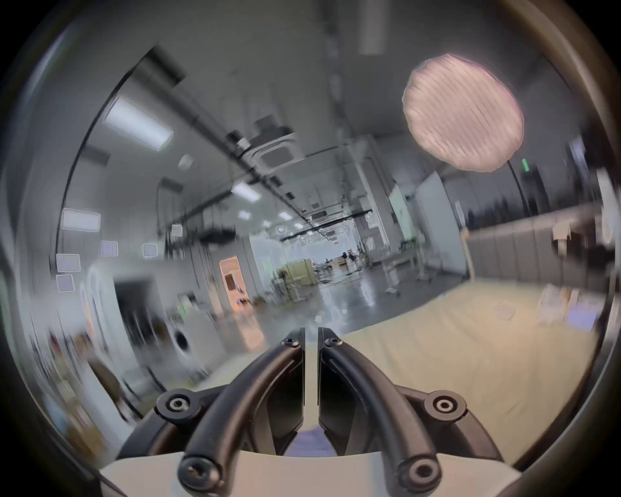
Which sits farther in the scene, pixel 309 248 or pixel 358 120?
pixel 309 248

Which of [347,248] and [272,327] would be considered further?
[347,248]

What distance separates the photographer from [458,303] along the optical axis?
85.9 cm

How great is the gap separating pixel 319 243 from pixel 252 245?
2718 millimetres

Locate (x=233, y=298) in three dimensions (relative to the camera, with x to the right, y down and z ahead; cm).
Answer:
(-313.8, 197.2, 686.4)

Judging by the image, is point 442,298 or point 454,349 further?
point 442,298

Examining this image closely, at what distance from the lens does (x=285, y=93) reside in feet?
10.933

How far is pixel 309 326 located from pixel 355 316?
2.882ft

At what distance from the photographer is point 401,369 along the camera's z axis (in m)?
0.586

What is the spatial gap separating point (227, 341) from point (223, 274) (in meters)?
4.040

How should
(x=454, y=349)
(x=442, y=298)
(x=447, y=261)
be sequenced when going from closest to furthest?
(x=454, y=349) < (x=442, y=298) < (x=447, y=261)

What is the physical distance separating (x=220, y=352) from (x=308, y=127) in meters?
6.000

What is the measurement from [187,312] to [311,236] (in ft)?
19.759

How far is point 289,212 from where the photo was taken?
26.226 ft

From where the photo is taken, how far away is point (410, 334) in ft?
2.725

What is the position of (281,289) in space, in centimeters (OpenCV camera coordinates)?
(-106.2, 148.4, 660.6)

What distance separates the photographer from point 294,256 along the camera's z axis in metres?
7.749

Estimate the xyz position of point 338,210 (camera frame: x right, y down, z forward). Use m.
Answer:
(1.184, -1.664, 7.731)

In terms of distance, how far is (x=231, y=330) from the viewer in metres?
4.409

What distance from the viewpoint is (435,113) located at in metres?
0.814

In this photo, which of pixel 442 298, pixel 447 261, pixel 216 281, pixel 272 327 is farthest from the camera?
pixel 216 281

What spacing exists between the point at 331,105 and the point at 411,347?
18.217 ft

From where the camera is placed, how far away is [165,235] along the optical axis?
5792mm
